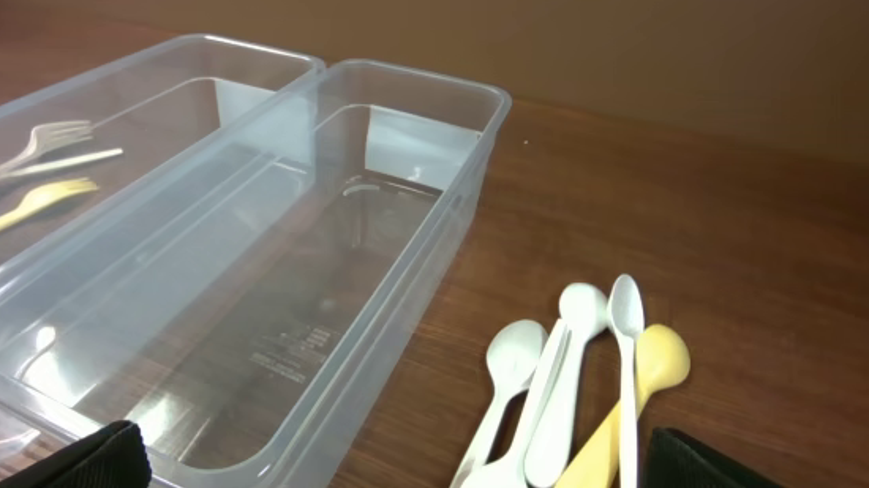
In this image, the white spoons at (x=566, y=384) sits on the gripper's right.
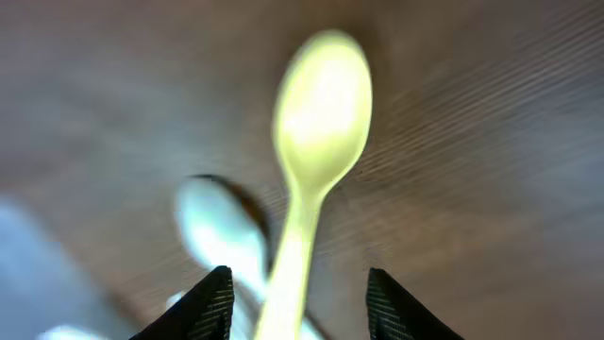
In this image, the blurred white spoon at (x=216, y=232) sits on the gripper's left.
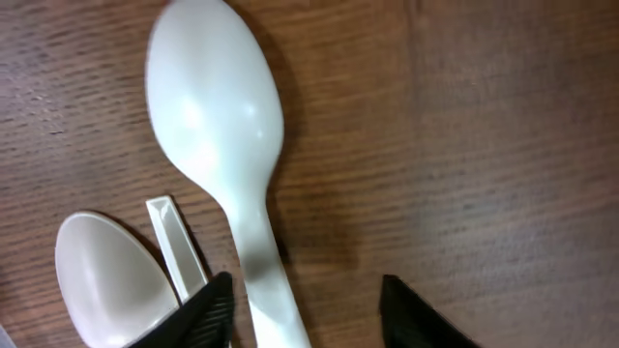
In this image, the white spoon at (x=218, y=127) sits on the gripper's left.
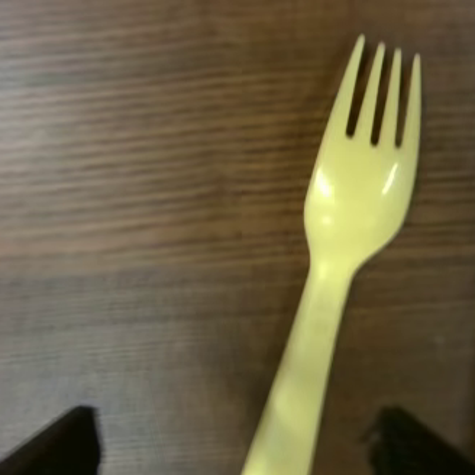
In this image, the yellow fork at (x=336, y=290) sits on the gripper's right.
